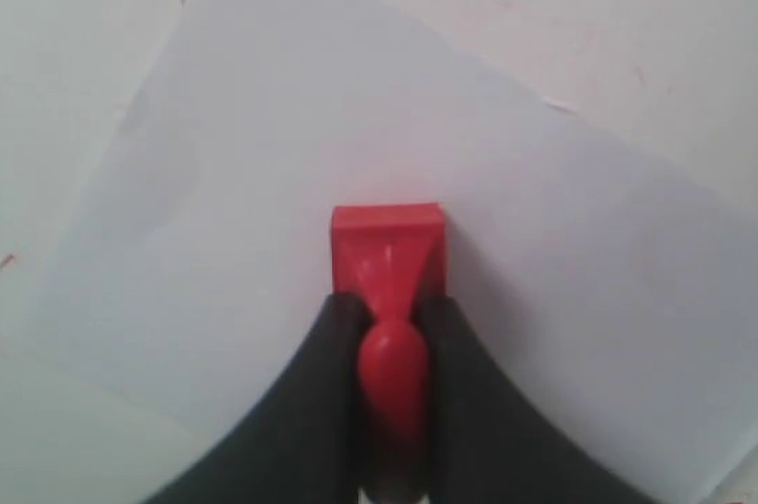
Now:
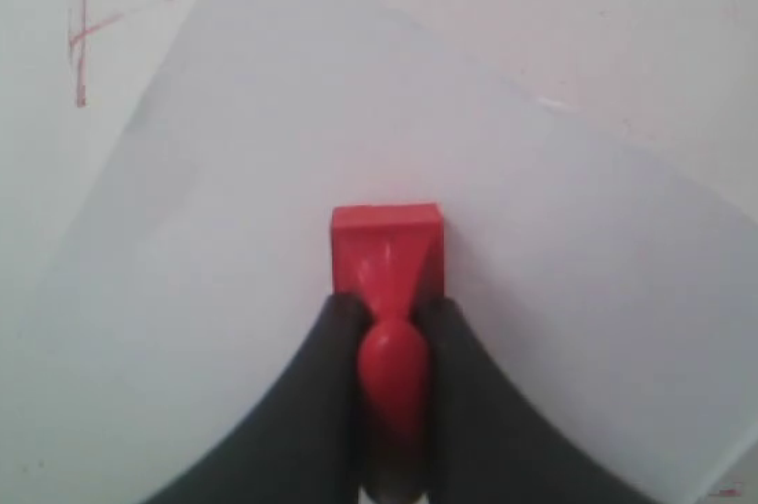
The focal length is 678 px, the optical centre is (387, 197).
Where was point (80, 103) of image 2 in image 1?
out of view
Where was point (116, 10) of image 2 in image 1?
out of view
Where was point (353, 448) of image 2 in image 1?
on the gripper
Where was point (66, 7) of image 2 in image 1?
out of view
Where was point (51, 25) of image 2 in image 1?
out of view
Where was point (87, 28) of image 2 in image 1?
out of view
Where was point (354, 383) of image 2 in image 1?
on the gripper
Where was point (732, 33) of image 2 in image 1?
out of view
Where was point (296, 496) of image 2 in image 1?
on the gripper
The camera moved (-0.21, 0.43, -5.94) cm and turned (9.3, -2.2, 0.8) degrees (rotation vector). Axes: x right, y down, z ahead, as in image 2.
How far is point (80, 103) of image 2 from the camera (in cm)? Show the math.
In image 1: out of view, so can't triangulate
Depth by eye: about 17.2 cm
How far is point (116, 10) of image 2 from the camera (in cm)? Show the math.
In image 1: out of view, so can't triangulate
Depth by eye: about 16.9 cm
